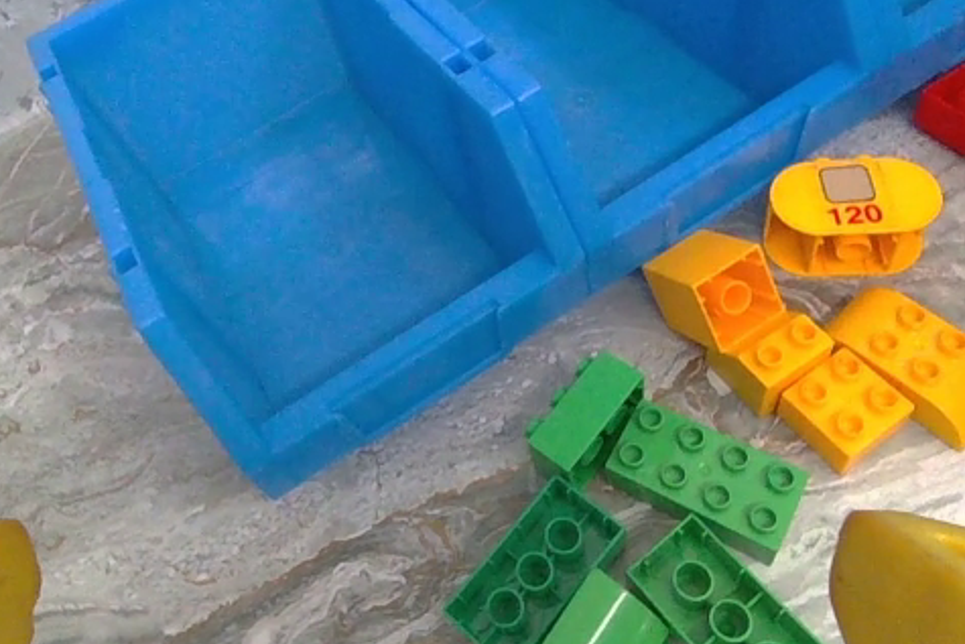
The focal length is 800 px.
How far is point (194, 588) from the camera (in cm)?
32.6
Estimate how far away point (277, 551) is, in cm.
32.6
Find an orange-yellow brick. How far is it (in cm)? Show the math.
Pixel: (833, 366)
Opposite edges: (809, 442), (878, 374)
Size in pixels = sqrt((878 - 809)**2 + (442 - 374)**2) = 97 px
True size ~ 3.5 cm
Depth = focal length * true size / size in pixels = 800 * 3.5 / 97 = 28.9 cm
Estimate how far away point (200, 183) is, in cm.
45.6
